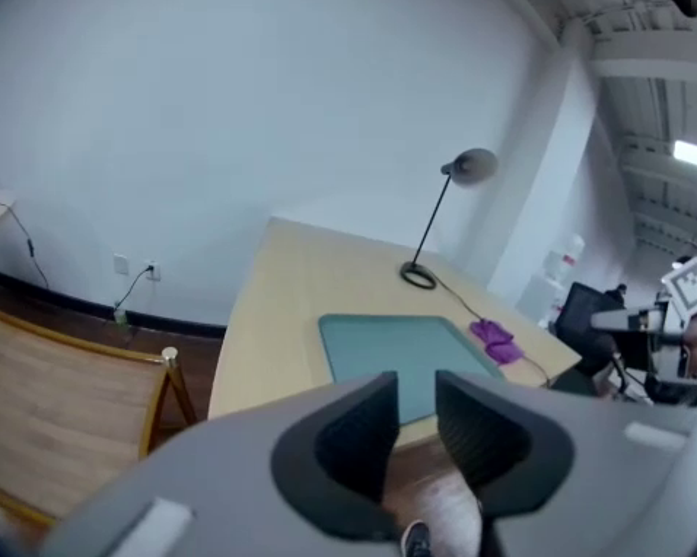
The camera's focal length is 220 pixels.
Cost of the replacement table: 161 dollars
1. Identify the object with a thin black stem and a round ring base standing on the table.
a desk lamp
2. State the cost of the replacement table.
161 dollars
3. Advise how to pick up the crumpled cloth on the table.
Pinch a raised fold of the cloth and lift it gently, keeping clear of the nearby cord.
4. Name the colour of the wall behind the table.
white
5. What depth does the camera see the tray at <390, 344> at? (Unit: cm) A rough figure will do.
44 centimetres
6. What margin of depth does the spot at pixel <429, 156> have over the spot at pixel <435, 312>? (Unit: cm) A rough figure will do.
42 centimetres
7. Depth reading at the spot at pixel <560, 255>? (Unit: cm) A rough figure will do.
144 centimetres
